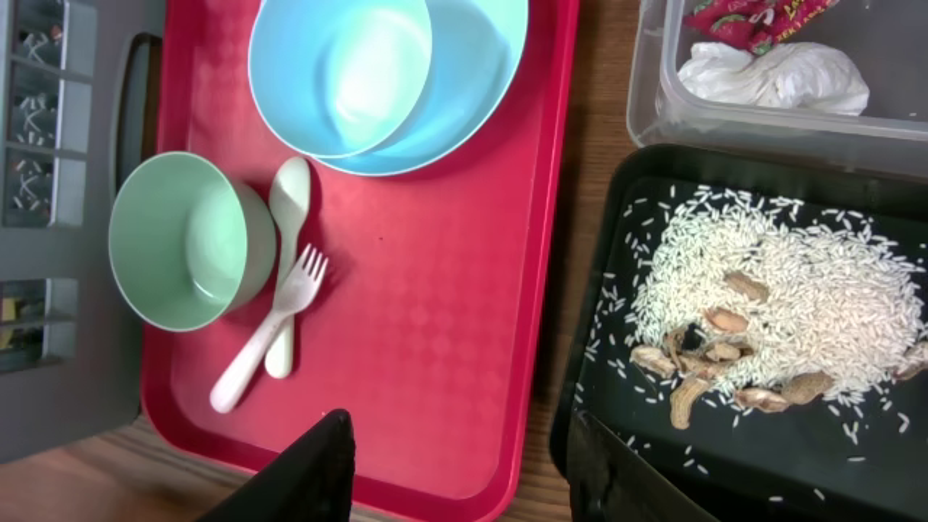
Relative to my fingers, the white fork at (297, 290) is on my left.
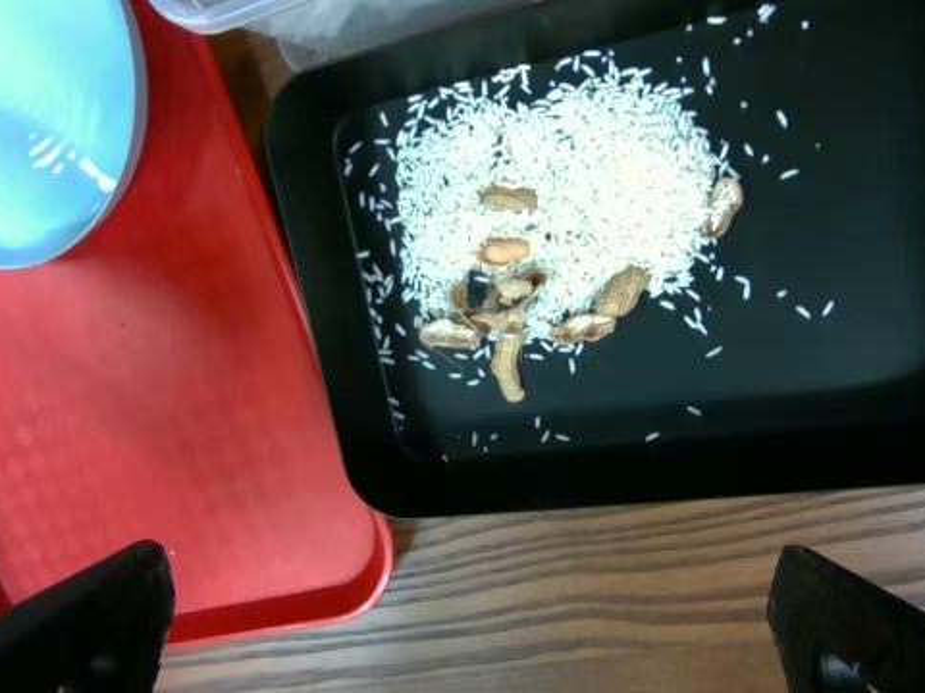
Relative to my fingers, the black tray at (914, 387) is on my right.
